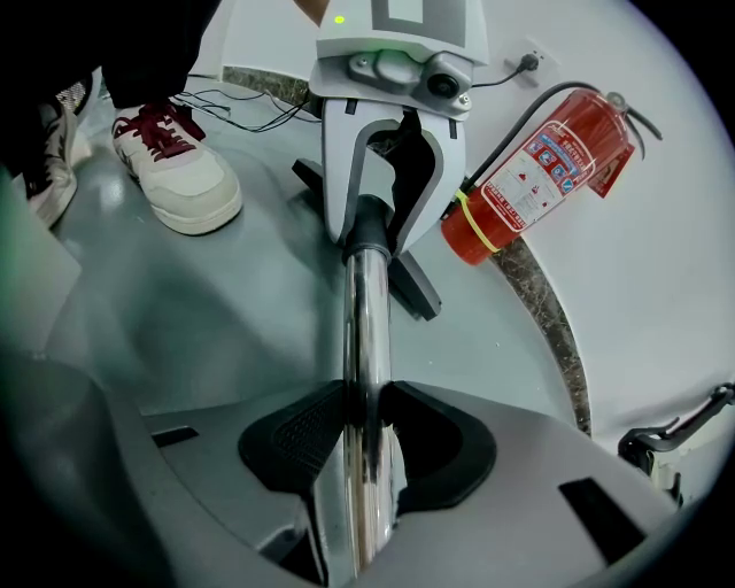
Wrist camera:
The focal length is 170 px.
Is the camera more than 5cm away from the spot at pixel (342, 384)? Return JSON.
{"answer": true}

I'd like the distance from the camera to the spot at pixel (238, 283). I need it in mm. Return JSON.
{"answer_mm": 146}

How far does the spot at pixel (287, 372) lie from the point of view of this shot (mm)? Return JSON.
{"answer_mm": 137}

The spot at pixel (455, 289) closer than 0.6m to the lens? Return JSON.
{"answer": true}

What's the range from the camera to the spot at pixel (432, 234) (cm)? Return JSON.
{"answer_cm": 32.4}

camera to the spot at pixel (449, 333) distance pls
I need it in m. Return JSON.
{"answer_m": 0.238}

